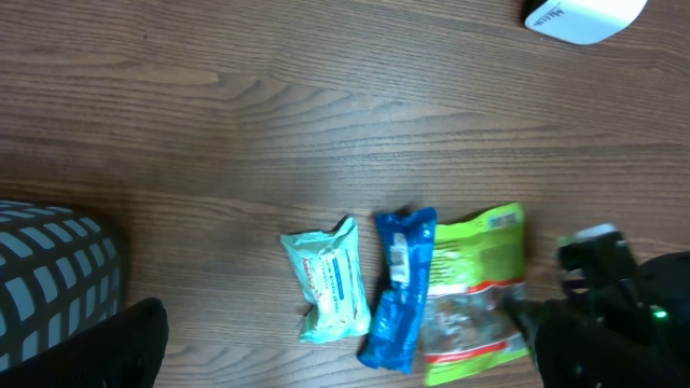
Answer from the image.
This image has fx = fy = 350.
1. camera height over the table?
The camera is 366 mm above the table.
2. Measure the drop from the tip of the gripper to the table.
The tool tip's height over the table is 277 mm.
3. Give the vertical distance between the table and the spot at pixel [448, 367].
Measured up from the table, the spot at pixel [448, 367] is at 27 mm.
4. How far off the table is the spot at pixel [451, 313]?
Measured up from the table, the spot at pixel [451, 313] is at 24 mm.
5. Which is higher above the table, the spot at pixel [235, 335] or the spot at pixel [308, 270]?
The one that's higher is the spot at pixel [308, 270].
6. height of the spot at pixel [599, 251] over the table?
Measured up from the table, the spot at pixel [599, 251] is at 114 mm.
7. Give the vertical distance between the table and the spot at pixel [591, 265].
Relative to the table, the height of the spot at pixel [591, 265] is 115 mm.
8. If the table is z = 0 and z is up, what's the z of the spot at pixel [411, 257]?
Relative to the table, the height of the spot at pixel [411, 257] is 49 mm.
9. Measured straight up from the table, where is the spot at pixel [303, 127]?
Relative to the table, the height of the spot at pixel [303, 127] is 0 mm.
